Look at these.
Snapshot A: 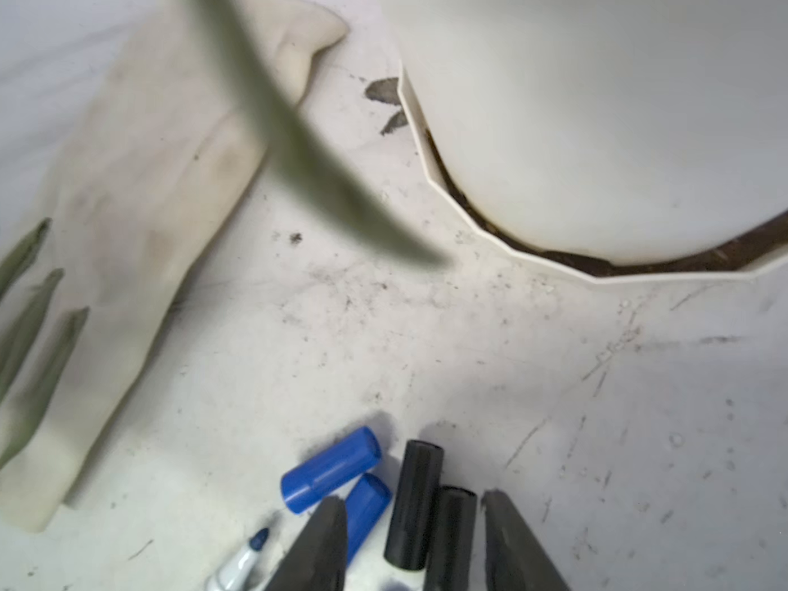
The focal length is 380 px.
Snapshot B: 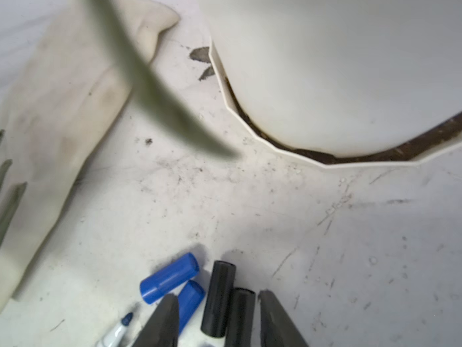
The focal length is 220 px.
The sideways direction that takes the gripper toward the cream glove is left.
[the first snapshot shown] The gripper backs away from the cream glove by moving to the right.
